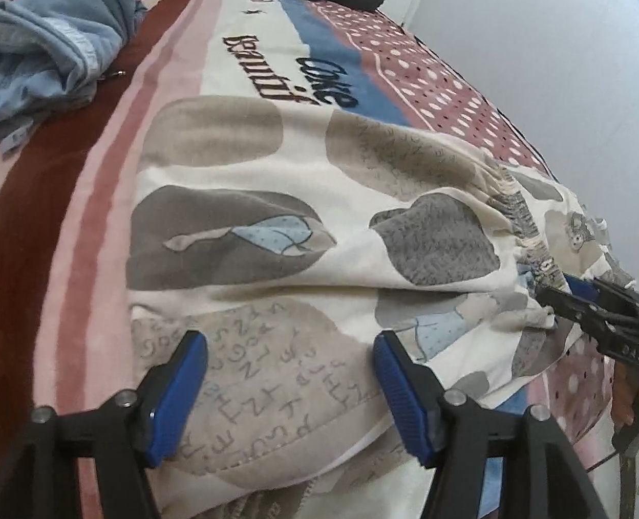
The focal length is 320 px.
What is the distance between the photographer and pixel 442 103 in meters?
0.390

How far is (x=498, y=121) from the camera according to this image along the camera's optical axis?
43.8cm

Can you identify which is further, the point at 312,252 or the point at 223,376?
the point at 312,252

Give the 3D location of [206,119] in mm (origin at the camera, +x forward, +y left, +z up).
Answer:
(167, 67, 85)

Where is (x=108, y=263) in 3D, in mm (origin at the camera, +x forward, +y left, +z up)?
(137, 109, -2)

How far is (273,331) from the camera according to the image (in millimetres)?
122

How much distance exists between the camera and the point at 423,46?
0.656 meters

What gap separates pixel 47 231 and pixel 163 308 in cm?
10.1

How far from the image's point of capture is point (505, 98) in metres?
1.534

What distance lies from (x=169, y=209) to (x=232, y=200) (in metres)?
0.032

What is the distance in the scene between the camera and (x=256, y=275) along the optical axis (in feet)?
0.432

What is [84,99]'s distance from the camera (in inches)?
7.62

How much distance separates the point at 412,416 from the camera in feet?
0.247

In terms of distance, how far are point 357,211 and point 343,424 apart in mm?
116

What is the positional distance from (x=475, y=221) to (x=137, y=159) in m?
0.239

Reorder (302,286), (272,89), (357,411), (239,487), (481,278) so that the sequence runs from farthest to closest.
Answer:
(272,89) > (481,278) > (302,286) > (357,411) > (239,487)

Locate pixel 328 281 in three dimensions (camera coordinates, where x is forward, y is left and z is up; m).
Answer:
(0.140, -0.004, -0.010)

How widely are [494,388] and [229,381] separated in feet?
0.475

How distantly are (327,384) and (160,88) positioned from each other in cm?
28.9

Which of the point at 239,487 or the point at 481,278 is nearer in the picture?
the point at 239,487

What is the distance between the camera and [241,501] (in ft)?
0.301

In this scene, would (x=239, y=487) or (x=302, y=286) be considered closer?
(x=239, y=487)

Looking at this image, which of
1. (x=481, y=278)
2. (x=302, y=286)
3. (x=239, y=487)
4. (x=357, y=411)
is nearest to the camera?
(x=239, y=487)
